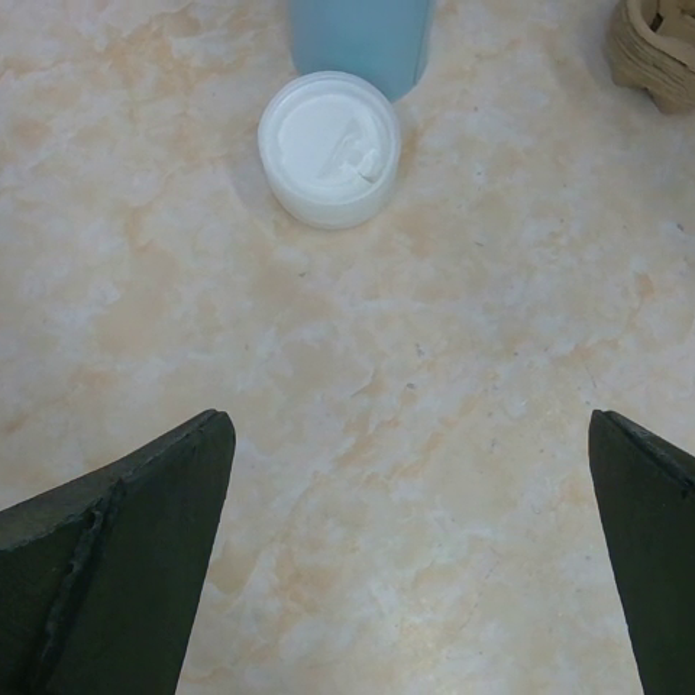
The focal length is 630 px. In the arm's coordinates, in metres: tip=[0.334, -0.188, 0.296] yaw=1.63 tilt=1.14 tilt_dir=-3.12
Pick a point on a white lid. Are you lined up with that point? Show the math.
White lid: pixel (327, 131)
Going straight down, the gripper lands at: (379, 487)
Gap right in the image ≈ -0.039 m
Gap up in the image ≈ 0.229 m
Image right, in the arm's axes = (cos(yaw), sin(yaw)) = (cos(1.63), sin(1.63)) = (-0.059, 0.998)
Image up, in the arm's axes = (-sin(yaw), cos(yaw)) = (-0.998, -0.059)
Move = gap right × image right + gap up × image up = -0.039 × (-0.059, 0.998) + 0.229 × (-0.998, -0.059) = (-0.226, -0.052) m
Goal = tip + move = (0.334, -0.188) + (-0.226, -0.052) = (0.108, -0.240) m
Distance to move = √((-0.226)² + (-0.052)²) = 0.232 m
Lined up (within 0.02 m)? 0.232 ≥ 0.02, so no
